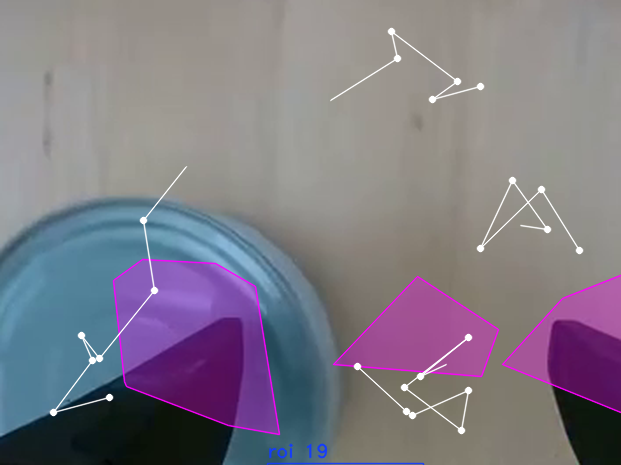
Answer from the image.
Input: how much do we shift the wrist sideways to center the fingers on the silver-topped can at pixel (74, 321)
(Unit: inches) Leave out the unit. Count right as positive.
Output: -2.3
